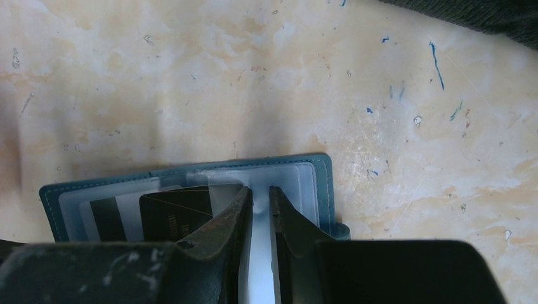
Relative to the jaws, the side-to-side position of the black VIP card at [176, 211] is 4.8 cm left.
